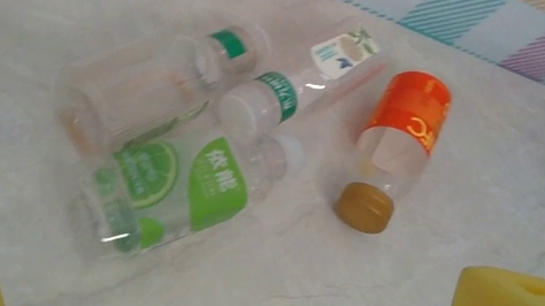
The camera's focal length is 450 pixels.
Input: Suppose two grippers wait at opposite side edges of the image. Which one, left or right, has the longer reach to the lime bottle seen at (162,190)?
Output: right
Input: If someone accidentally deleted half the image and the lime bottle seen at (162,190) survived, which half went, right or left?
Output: right
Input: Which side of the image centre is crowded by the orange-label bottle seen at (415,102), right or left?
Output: right
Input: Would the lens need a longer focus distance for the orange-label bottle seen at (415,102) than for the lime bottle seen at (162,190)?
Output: yes
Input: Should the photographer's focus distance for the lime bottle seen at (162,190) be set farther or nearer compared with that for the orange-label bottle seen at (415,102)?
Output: nearer
